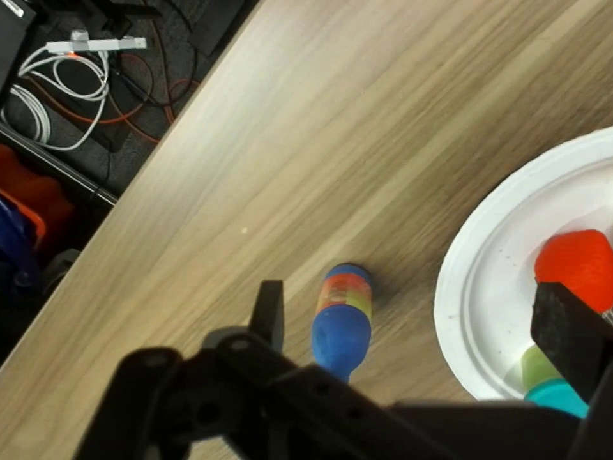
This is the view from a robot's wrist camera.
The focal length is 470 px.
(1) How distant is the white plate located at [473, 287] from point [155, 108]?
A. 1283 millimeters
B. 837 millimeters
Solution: A
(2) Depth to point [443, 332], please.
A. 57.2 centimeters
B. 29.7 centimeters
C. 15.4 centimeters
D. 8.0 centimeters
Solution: B
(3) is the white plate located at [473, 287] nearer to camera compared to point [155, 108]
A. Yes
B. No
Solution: A
